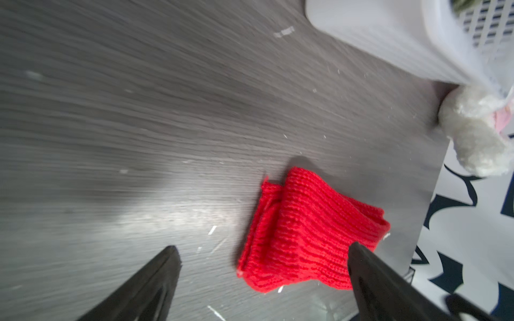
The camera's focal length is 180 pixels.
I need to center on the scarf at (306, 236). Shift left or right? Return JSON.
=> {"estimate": "right"}
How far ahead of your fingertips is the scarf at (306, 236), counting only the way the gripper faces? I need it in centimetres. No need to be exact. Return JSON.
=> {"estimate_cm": 6}
